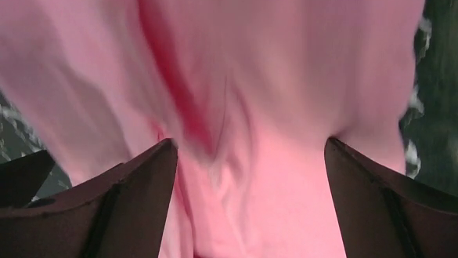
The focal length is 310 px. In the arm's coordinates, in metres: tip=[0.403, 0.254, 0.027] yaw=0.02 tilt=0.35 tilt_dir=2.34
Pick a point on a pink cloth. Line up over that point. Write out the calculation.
Pink cloth: at (246, 36)
Spot straight below the gripper: (255, 129)
Error right in the image ≈ -0.005 m
Error up in the image ≈ 0.049 m
Image right, in the arm's axes = (cos(yaw), sin(yaw)) = (cos(0.02), sin(0.02)) = (1.000, 0.020)
Image up, in the arm's axes = (-sin(yaw), cos(yaw)) = (-0.020, 1.000)
Move = error right · image right + error up · image up = -0.005 · (1.000, 0.020) + 0.049 · (-0.020, 1.000) = (-0.006, 0.049) m
Goal = tip + move = (0.403, 0.254) + (-0.006, 0.049) = (0.397, 0.303) m
Distance to move = √((-0.006)² + 0.049²) = 0.049 m
Already lined up (within 0.02 m)? 0.049 ≥ 0.02, so no
